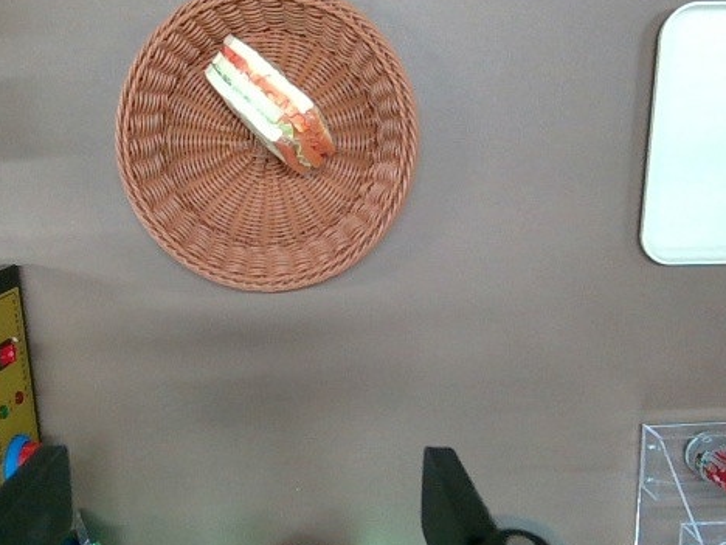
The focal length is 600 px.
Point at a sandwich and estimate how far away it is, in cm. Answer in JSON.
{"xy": [272, 107], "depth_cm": 52.1}
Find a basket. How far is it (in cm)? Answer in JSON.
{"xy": [248, 224], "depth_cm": 63.7}
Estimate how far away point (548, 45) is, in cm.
60.9
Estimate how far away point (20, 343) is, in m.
0.659
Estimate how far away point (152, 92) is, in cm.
59.5
